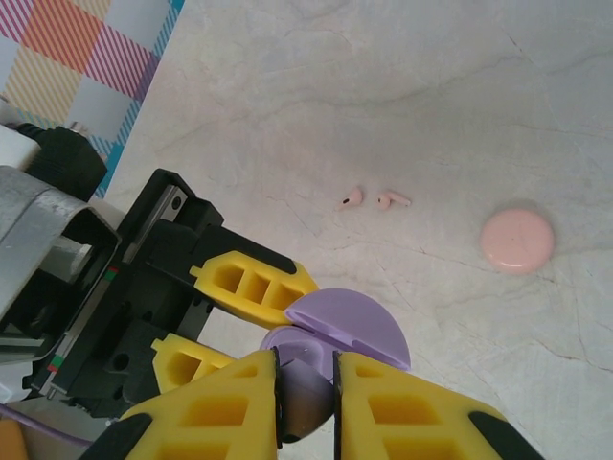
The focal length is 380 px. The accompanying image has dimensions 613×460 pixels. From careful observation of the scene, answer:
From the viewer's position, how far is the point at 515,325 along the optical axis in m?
0.283

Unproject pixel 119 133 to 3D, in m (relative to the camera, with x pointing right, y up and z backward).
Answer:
(-0.333, 0.178, -0.681)

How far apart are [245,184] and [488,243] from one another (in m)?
0.284

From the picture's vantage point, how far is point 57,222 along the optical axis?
0.104 m

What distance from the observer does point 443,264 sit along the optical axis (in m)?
0.319

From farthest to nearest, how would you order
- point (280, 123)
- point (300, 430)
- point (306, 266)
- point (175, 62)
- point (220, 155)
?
point (175, 62) → point (220, 155) → point (280, 123) → point (306, 266) → point (300, 430)

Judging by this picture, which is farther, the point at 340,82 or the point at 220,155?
the point at 220,155

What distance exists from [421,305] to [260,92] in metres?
0.323

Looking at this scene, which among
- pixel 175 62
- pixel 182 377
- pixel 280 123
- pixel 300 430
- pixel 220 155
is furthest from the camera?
pixel 175 62

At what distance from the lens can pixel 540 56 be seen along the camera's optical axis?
303mm

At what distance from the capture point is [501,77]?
0.317 meters

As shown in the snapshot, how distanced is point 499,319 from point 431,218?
0.098 m

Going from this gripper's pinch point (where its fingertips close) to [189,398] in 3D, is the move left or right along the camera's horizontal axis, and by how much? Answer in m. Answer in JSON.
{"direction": "left", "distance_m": 0.022}

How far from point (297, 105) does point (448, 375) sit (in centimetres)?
32.0

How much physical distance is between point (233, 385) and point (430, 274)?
0.281m

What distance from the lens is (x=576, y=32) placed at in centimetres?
29.2

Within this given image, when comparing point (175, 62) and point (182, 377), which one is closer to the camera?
point (182, 377)

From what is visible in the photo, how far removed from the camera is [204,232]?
0.147 m

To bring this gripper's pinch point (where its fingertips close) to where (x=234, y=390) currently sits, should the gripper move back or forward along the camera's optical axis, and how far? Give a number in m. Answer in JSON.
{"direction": "back", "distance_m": 0.022}

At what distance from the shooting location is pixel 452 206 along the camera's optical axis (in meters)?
0.323

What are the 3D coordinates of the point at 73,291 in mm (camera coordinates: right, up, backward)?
(-85, -23, -140)

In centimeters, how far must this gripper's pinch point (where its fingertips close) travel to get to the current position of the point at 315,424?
1.2

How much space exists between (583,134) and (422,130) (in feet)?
0.402

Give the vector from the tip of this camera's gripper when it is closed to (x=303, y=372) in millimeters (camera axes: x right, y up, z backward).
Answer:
(-1, 2, 6)

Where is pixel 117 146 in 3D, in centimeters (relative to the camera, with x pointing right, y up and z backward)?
(-34.0, 15.7, -68.9)

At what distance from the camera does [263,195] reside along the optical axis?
444 mm
